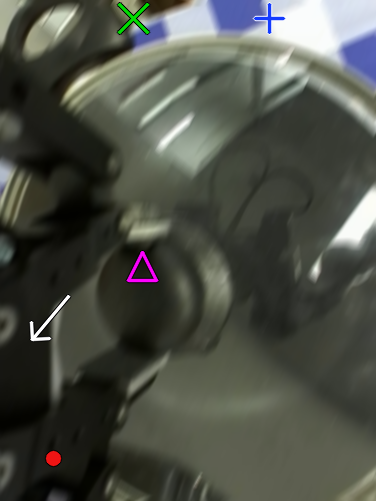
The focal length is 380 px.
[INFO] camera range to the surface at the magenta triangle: 15.5cm
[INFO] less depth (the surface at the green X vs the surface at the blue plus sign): The surface at the blue plus sign
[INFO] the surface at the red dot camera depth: 9.2cm
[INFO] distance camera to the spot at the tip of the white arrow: 9.1cm
